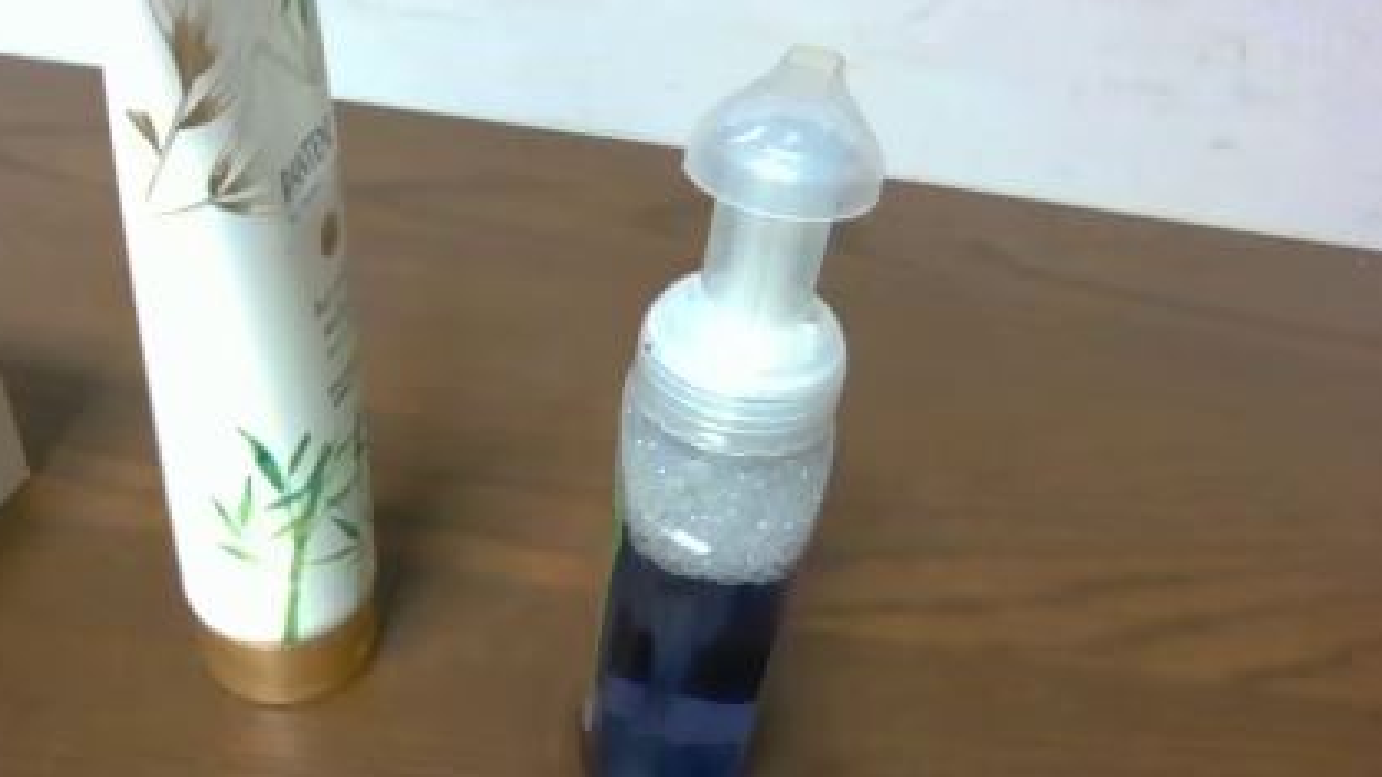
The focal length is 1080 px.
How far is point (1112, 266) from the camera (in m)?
0.539
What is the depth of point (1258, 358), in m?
0.485
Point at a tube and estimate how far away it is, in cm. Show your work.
Location: (256, 302)
Edges: (139, 329), (349, 298)
Size in pixels = √((349 − 139)² + (329 − 298)²) = 212 px
Physical size ≈ 4.2 cm
Distance from the camera = focal length × physical size ÷ size in pixels = 1080 × 4.2 ÷ 212 = 21.4 cm
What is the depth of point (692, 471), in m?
0.203
